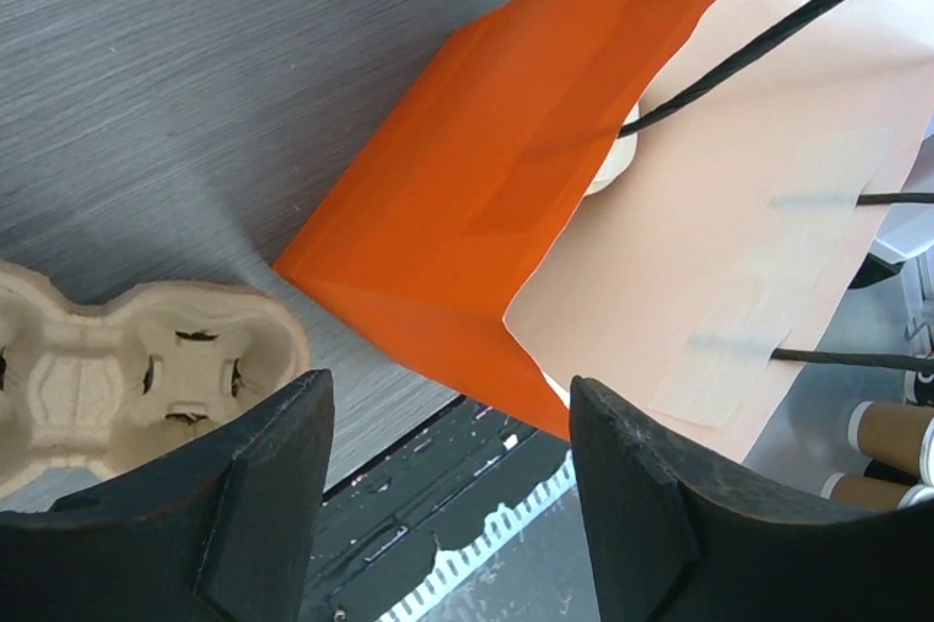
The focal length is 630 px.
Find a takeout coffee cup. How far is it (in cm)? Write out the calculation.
Position in the image: (923, 440)
Endpoints: (899, 469), (929, 407)
Apparent size = √((929 - 899)² + (469 - 407)²) = 69 px
Real size ≈ 7.4 cm
Depth = focal length × real size / apparent size = 630 × 7.4 / 69 = 67.6 cm
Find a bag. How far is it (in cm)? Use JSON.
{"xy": [512, 287], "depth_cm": 16.4}
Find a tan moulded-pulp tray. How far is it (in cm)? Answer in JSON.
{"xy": [9, 383], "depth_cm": 29.0}
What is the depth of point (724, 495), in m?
0.07
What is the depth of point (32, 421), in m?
0.28
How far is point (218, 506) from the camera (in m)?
0.08
